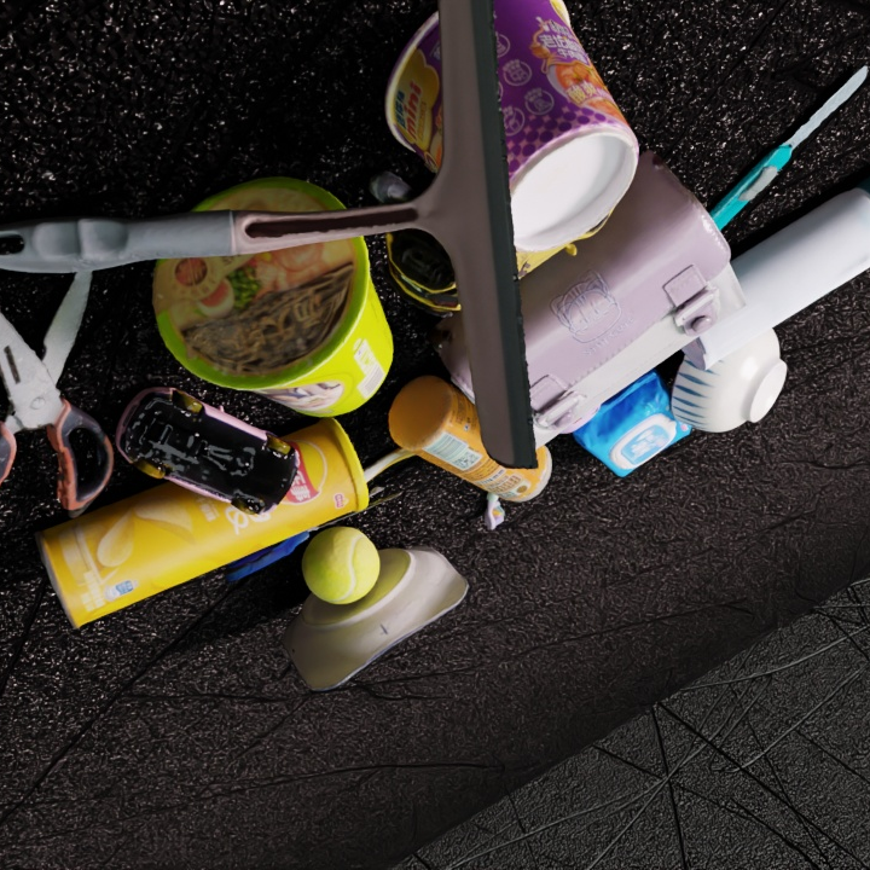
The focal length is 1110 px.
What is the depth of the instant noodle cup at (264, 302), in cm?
60.3
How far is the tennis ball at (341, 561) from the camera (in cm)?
94.1
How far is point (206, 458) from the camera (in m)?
0.68
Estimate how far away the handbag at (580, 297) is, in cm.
77.2
